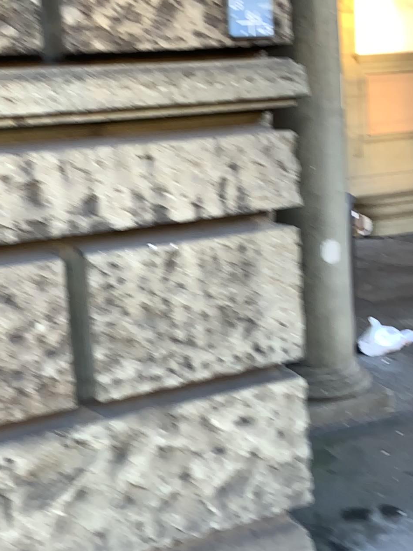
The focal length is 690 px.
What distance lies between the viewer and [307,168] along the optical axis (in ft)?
11.5

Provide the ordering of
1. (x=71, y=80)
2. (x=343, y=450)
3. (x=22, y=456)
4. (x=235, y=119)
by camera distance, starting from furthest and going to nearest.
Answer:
(x=343, y=450) → (x=235, y=119) → (x=22, y=456) → (x=71, y=80)

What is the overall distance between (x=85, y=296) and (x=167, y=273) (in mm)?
256

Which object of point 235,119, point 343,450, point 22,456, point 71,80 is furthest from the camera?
point 343,450

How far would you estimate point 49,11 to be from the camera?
1806 mm

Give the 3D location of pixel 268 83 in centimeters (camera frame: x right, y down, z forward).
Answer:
(19, -58, 208)

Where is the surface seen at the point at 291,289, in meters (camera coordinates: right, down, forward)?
(0.28, 0.05, 2.31)

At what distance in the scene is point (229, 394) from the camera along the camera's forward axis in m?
2.26

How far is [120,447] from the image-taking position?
83.9 inches

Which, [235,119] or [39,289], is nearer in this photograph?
[39,289]

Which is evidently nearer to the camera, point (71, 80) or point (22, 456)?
point (71, 80)

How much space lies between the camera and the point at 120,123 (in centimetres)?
198

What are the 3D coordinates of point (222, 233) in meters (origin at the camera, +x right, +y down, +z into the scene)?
(0.05, -0.13, 2.20)

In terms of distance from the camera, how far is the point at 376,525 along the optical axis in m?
2.82

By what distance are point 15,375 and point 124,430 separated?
0.39 meters

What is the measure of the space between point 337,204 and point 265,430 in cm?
166

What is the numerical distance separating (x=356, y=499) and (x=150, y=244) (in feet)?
5.16

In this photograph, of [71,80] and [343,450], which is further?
[343,450]

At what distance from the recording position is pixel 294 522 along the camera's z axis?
9.05 feet

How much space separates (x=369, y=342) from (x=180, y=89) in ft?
11.1

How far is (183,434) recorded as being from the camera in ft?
7.25

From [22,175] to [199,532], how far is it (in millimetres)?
1275

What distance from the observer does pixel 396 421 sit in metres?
3.74
